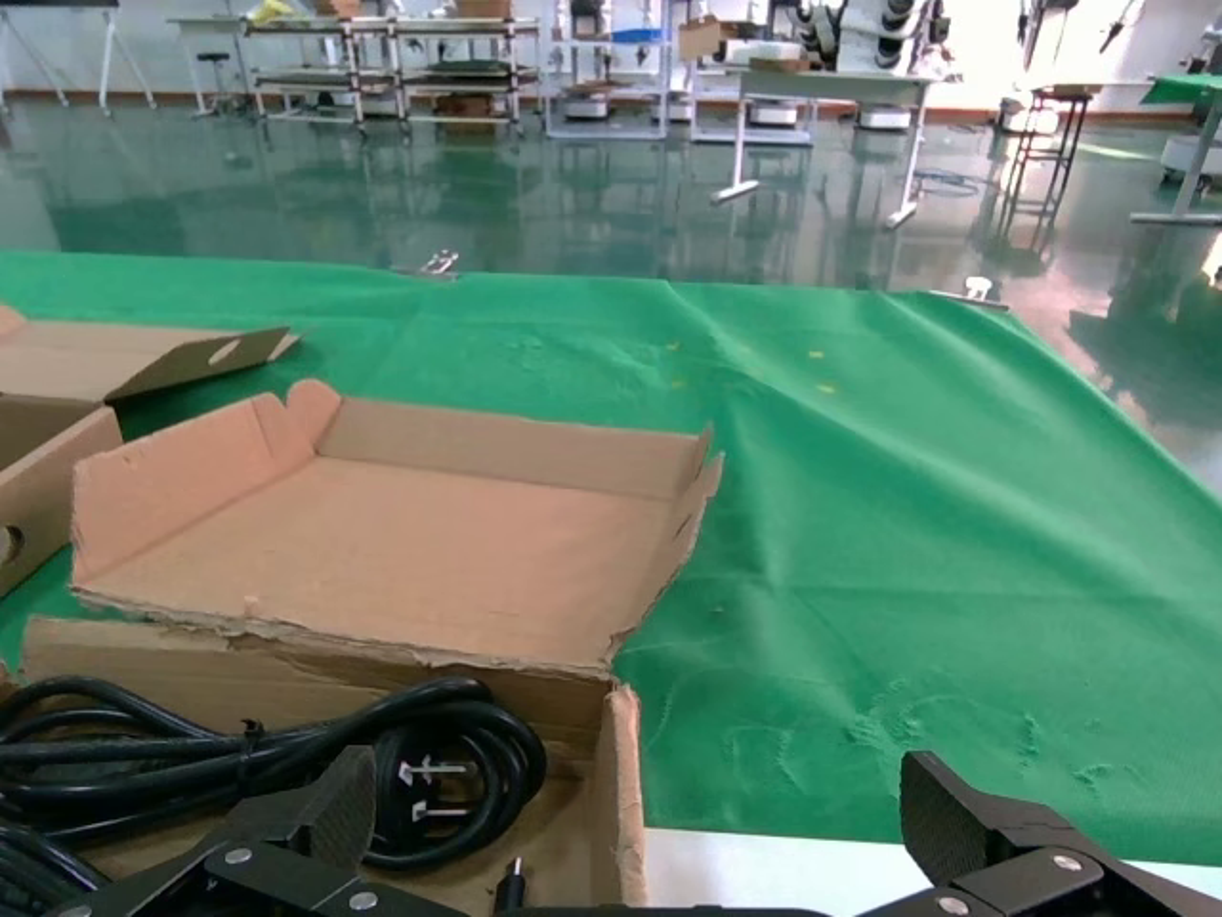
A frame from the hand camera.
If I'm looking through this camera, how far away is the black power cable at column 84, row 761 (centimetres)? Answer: 24.7
